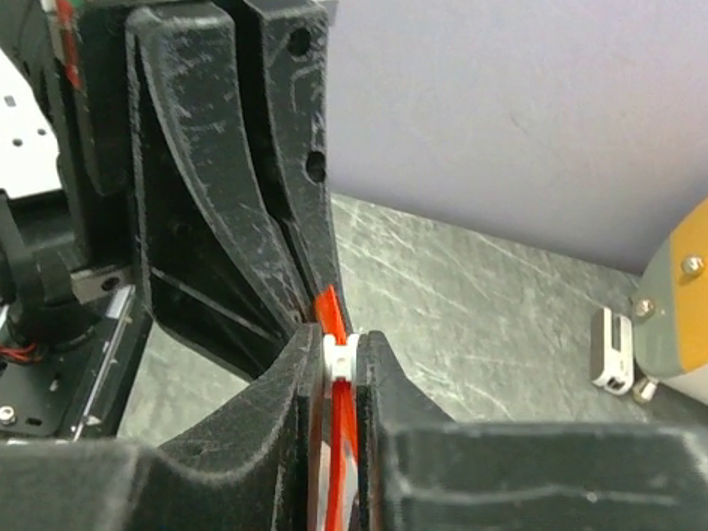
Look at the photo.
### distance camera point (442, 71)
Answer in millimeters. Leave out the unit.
621

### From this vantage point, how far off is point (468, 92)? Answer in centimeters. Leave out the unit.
63.8

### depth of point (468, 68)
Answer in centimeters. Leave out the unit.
61.6

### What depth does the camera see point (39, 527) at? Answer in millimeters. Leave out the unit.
31

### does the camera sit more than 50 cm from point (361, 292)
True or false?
true

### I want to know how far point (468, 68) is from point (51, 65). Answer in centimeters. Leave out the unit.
53.5

